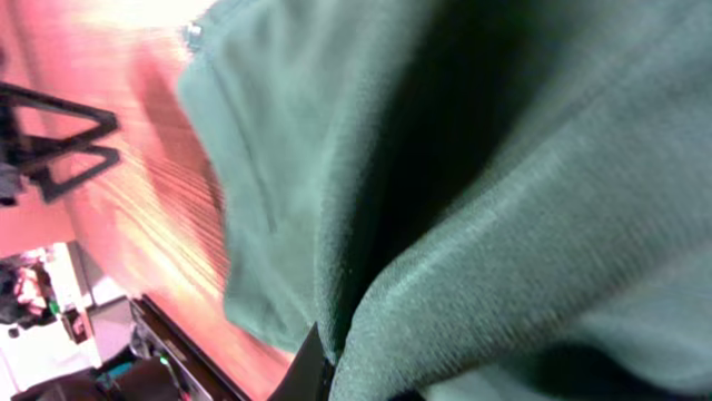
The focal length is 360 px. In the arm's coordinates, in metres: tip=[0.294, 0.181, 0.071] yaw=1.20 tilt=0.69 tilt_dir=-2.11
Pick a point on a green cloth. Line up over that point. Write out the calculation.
Green cloth: pixel (458, 144)
Where the gripper would land: (468, 238)
Offset right in the image ≈ -0.006 m
Offset up in the image ≈ 0.040 m
Image right, in the arm's axes = (cos(yaw), sin(yaw)) = (cos(1.20), sin(1.20)) = (0.362, 0.932)
Image up, in the arm's axes = (-sin(yaw), cos(yaw)) = (-0.932, 0.362)
Move = offset right × image right + offset up × image up = -0.006 × (0.362, 0.932) + 0.040 × (-0.932, 0.362) = (-0.039, 0.009) m
Goal = tip + move = (0.294, 0.181) + (-0.039, 0.009) = (0.255, 0.190) m
Length of the move = √((-0.039)² + 0.009²) = 0.040 m
Lined up before the move (within 0.02 m)? 0.040 ≥ 0.02, so no
